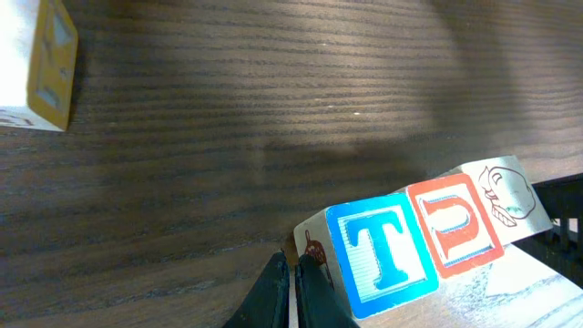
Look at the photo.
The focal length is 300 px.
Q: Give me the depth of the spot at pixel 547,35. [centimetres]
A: 20.5 centimetres
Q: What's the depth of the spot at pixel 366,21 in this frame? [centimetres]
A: 13.4 centimetres
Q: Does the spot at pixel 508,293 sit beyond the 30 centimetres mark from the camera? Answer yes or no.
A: no
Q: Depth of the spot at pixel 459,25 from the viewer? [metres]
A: 0.163 metres
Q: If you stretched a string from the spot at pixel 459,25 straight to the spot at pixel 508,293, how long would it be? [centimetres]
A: 15.5 centimetres
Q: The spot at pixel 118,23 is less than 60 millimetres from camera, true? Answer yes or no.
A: no
